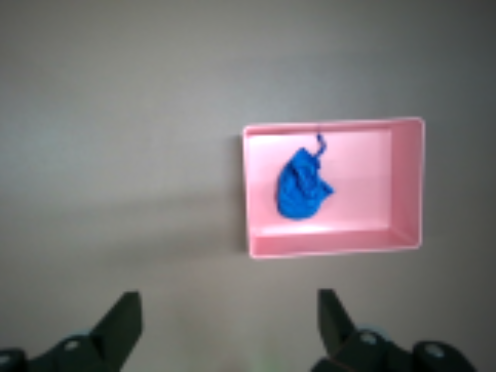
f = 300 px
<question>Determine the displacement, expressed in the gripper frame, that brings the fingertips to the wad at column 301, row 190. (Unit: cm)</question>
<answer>11.5 to the right, 0.4 up and 42.7 forward</answer>
